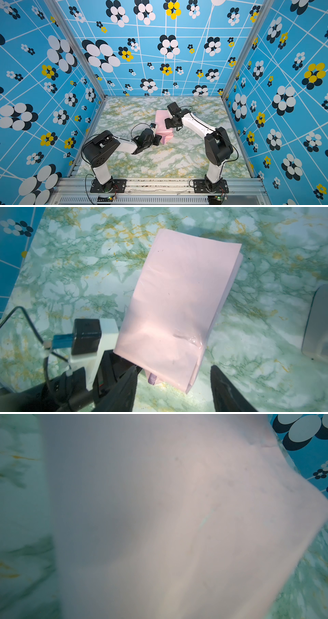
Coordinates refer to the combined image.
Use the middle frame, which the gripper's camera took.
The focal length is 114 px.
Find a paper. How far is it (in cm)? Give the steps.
Location: (177, 296)
Edges: (134, 290), (214, 321)
Span in the image = sqrt((214 - 134)^2 + (321 - 290)^2) = 86 px
True span: about 13.0 cm
Distance from the camera = focal length * true span / span in the image = 114 * 13.0 / 86 = 17.2 cm
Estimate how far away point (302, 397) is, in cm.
18.6
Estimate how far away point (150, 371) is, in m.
0.165
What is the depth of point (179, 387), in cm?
15.3
